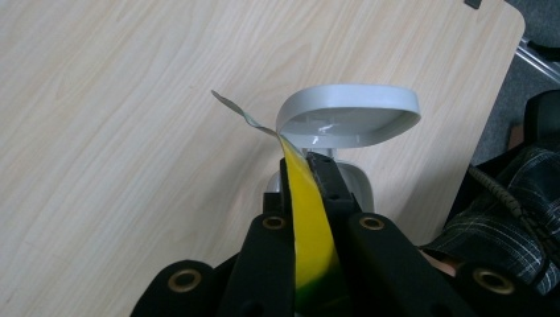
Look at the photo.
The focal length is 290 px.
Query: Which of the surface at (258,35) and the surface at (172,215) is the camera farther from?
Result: The surface at (258,35).
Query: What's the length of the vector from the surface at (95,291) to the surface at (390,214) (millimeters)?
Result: 301 millimetres.
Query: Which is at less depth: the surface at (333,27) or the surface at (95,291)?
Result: The surface at (95,291).
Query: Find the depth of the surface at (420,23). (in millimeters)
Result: 357 millimetres.
